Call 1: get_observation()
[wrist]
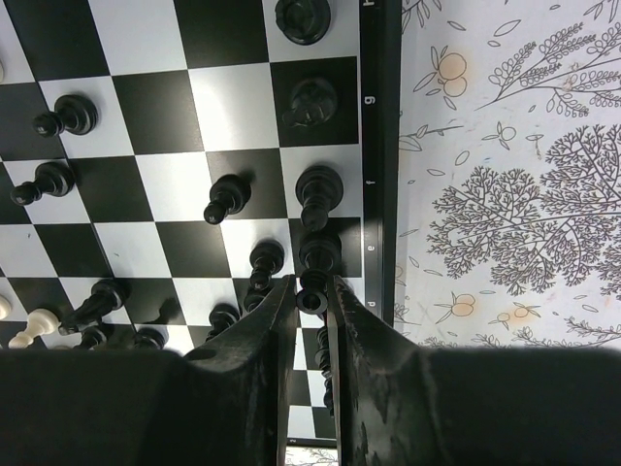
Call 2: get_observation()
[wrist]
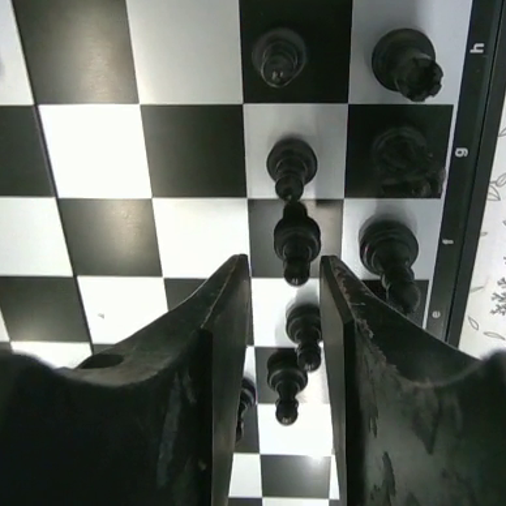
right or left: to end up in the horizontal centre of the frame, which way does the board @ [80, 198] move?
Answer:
right
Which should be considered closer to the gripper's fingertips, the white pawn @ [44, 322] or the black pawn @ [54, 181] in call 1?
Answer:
black pawn
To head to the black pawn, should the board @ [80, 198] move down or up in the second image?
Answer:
down
